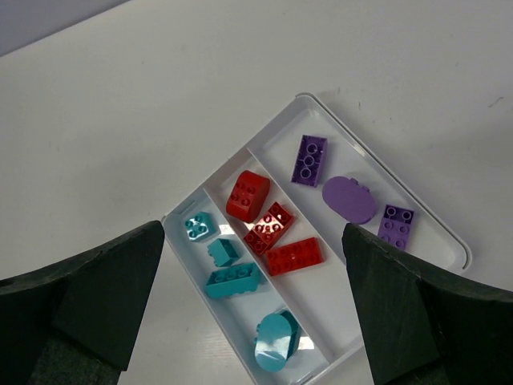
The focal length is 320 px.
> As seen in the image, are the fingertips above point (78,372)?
Yes.
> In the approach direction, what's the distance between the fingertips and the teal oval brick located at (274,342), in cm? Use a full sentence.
The forward offset of the teal oval brick located at (274,342) from the gripper's fingertips along the approach axis is 1.4 centimetres.
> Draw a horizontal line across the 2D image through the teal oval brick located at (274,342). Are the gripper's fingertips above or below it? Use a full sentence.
The gripper's fingertips appear above the teal oval brick located at (274,342) in the 2D image.
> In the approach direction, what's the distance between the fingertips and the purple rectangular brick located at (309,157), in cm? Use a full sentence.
The forward offset of the purple rectangular brick located at (309,157) from the gripper's fingertips along the approach axis is 20.0 centimetres.
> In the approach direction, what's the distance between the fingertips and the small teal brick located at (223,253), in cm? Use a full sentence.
The forward offset of the small teal brick located at (223,253) from the gripper's fingertips along the approach axis is 11.1 centimetres.
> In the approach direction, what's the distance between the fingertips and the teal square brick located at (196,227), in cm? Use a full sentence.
The forward offset of the teal square brick located at (196,227) from the gripper's fingertips along the approach axis is 15.3 centimetres.
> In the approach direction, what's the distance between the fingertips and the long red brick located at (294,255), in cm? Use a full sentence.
The forward offset of the long red brick located at (294,255) from the gripper's fingertips along the approach axis is 9.9 centimetres.
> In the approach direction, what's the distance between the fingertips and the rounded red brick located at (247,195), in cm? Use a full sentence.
The forward offset of the rounded red brick located at (247,195) from the gripper's fingertips along the approach axis is 16.4 centimetres.
